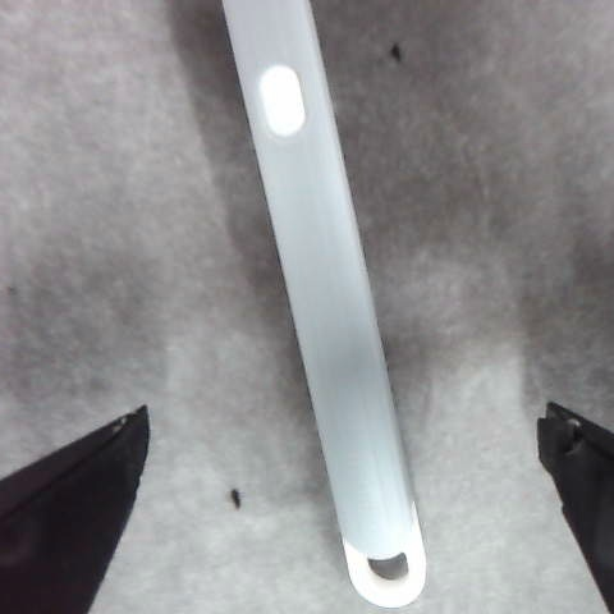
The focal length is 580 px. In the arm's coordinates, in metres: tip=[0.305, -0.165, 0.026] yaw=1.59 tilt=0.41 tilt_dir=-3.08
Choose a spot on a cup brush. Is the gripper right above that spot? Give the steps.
Cup brush: at (328, 320)
Going straight down, the gripper lands at: (347, 423)
Gap right in the picture ≈ -0.005 m
Gap up in the picture ≈ 0.024 m
Picture right, in the arm's axes = (cos(yaw), sin(yaw)) = (cos(1.59), sin(1.59)) = (-0.019, 1.000)
Picture up, in the arm's axes = (-sin(yaw), cos(yaw)) = (-1.000, -0.019)
Move = gap right · picture right + gap up · picture up = -0.005 · (-0.019, 1.000) + 0.024 · (-1.000, -0.019) = (-0.024, -0.005) m
New position = tip + move = (0.305, -0.165) + (-0.024, -0.005) = (0.281, -0.170) m
Length of the move = √((-0.024)² + (-0.005)²) = 0.025 m
Lined up (within 0.02 m)? 0.025 ≥ 0.02, so no
